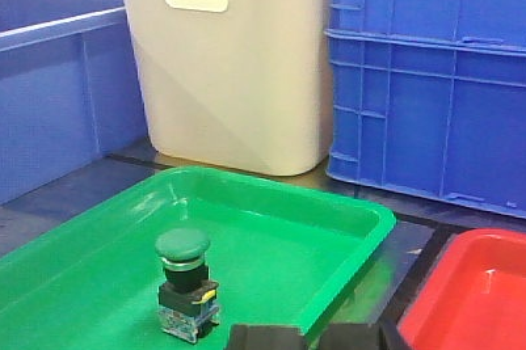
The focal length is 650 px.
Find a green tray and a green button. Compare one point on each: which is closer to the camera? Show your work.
Green tray: at (54, 324), depth ≈ 48.7 cm
Green button: at (179, 245), depth ≈ 44.2 cm
Compare the depths: 44.2 < 48.7
Answer: green button
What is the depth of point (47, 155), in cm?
71.1
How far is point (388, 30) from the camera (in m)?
0.624
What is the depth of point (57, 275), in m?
0.545
